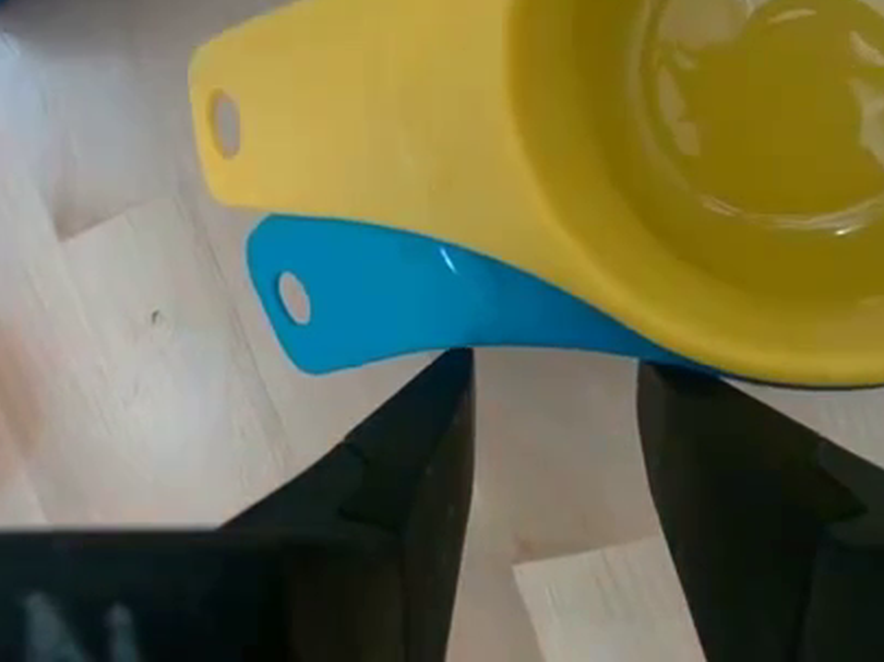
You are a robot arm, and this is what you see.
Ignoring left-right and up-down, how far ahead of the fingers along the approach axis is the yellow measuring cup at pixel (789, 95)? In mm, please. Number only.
15
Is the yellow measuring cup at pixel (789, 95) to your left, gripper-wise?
No
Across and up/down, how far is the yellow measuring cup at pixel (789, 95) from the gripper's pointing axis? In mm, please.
34 to the right, then 43 up
